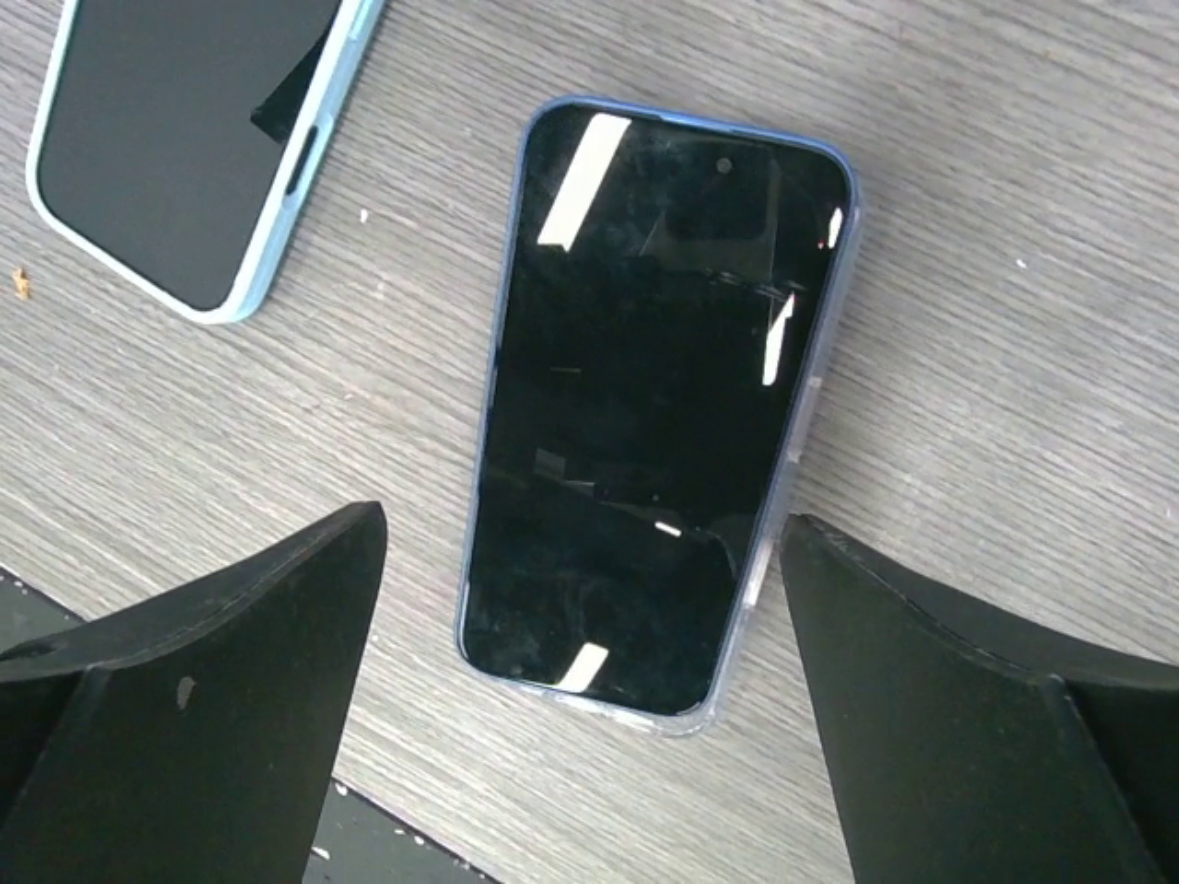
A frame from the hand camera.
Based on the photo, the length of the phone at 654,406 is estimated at 14.8 centimetres.
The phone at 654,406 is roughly 7.6 centimetres across.
